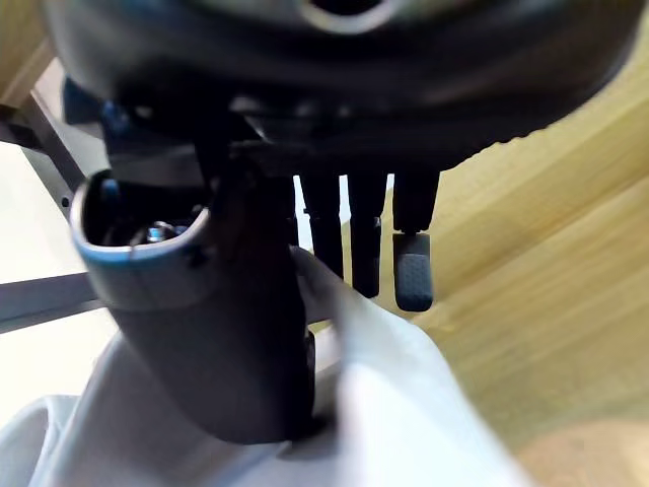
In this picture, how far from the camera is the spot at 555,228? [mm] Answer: about 157 mm
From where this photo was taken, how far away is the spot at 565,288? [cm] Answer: about 15 cm
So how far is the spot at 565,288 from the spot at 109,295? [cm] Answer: about 18 cm
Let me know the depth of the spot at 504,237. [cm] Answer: about 17 cm
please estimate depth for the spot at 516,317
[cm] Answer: about 16 cm
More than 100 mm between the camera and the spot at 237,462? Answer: no
